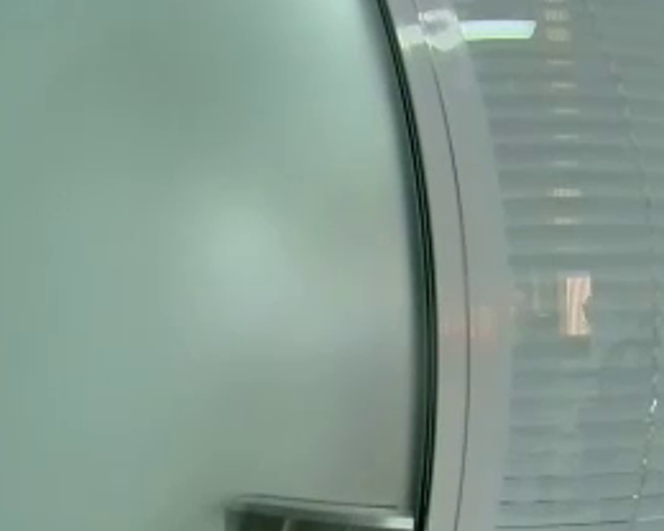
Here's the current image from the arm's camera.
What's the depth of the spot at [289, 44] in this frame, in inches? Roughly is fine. 15in.
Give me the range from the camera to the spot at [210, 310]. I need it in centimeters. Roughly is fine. 35cm from the camera.
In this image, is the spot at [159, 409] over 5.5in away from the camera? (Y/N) Y.
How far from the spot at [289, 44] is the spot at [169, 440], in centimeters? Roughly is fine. It comes to 41cm.
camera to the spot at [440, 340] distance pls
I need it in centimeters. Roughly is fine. Roughly 31cm.
